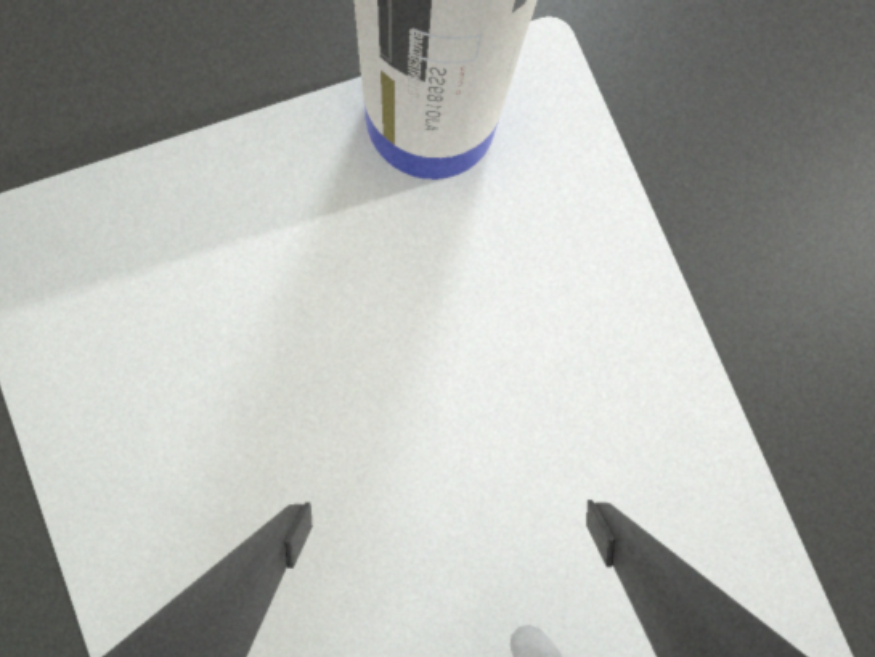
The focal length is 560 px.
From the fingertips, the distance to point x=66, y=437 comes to 13.9 centimetres.
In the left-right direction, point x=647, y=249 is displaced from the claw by 7.1 centimetres to the right.
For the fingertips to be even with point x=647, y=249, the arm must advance 10.8 centimetres.
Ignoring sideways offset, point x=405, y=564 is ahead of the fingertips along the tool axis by 6.2 centimetres.
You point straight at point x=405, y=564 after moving 1.3 centimetres to the left and 5.1 centimetres down.
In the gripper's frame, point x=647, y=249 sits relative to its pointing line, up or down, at 4.7 centimetres up.
